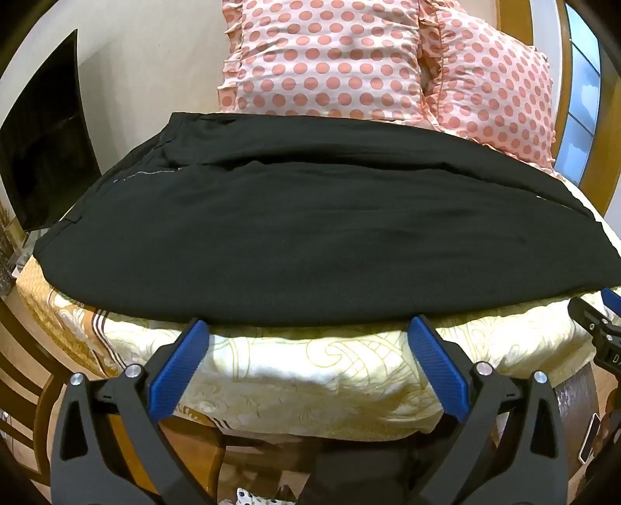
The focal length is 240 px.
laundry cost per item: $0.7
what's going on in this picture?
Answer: a robot's grippers with blue pads are in front of a bed that has a piece of black fabric laid across it and polka dot pillows behind.
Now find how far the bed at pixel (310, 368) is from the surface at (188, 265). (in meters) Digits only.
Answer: 0.089
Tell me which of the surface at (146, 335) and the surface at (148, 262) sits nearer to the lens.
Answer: surface at (146, 335)
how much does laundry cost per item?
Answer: it costs $0.7 per item.
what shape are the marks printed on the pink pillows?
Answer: round dots
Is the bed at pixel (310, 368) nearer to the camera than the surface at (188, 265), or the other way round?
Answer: bed at pixel (310, 368)
